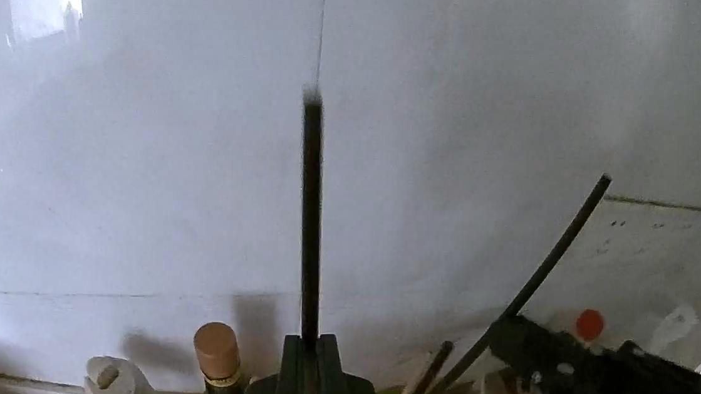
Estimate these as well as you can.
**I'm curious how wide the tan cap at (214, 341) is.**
Approx. 3.0 centimeters

